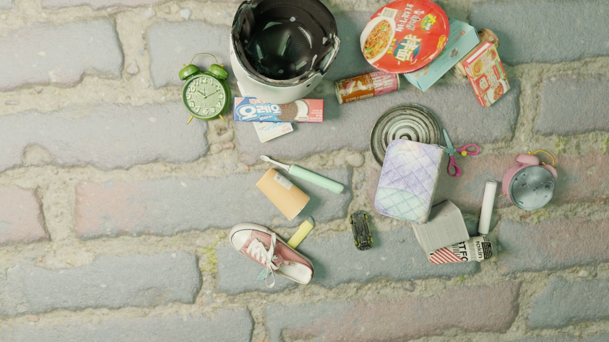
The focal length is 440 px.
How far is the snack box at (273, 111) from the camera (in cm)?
100.9
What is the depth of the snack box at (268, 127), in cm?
104.7
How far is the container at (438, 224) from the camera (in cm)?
110.5
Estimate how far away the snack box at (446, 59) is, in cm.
101.3
